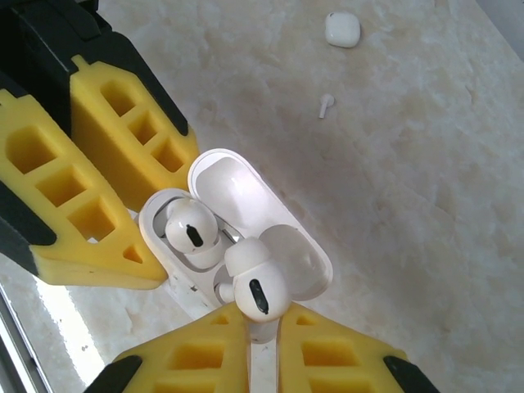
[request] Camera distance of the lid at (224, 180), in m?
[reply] 0.106 metres, roughly.
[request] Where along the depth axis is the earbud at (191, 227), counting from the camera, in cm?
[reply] Roughly 9.3 centimetres from the viewpoint.
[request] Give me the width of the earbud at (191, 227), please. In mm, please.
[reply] Probably around 15 millimetres.
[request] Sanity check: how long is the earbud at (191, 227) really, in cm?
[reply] around 2.3 centimetres
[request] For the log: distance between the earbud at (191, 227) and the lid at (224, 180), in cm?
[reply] roughly 2.1 centimetres
